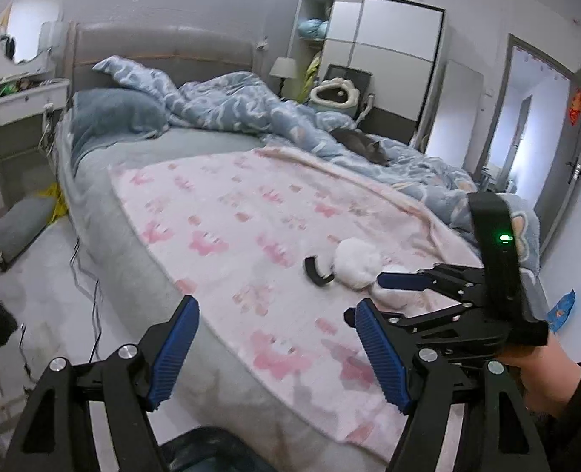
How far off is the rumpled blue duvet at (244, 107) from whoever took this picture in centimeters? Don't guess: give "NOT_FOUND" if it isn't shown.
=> 93 cm
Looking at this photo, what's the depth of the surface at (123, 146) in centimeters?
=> 68 cm
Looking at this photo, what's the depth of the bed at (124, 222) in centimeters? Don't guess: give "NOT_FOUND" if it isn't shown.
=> 42 cm
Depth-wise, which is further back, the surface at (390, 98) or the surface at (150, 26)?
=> The surface at (390, 98)
